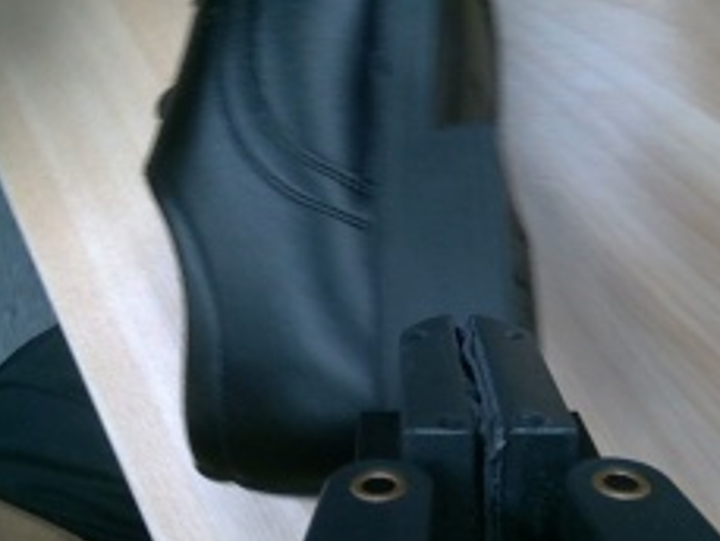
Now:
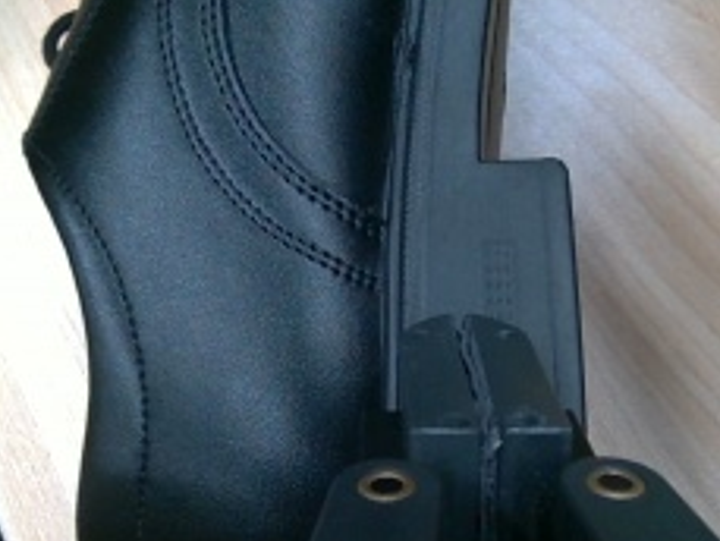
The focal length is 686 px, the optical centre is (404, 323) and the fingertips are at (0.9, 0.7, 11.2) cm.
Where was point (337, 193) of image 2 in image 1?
[345, 169]
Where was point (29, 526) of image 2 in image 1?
[147, 468]
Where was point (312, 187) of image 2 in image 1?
[330, 169]
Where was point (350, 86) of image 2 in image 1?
[351, 94]
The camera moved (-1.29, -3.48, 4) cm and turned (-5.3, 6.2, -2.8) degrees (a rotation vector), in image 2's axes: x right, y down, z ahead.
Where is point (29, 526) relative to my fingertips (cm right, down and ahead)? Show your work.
In image 1: (147, 468)
Lens distortion: small
With the camera's turn undone = (147, 468) rotated by (5.3, -6.2, 2.8) degrees = (57, 393)
Disparity in y = 393 - 526 = -133 px
Pixels from centre = 393 - 323 = 70 px
Depth = (focal length * move down - pixels from centre * move ahead) / disparity = (686 * (-3.48) - 70 * 4) / (-133) = (-2387.28 - 280) / (-133) = -2667.28 / (-133) = 20.1 cm
Right of the camera = (x - centre x) * depth / focal length = (29 - 404) * 20.1 / 686 = -11.0 cm
Down from the camera = (y - centre y) * depth / focal length = (526 - 323) * 20.1 / 686 = 5.9 cm
Offset = (right, down, depth) - fingertips = (-11.0, 5.9, 20.1) - (0.9, 0.7, 11.2) = (-11.9, 5.2, 8.9) cm
Between the fingers? no
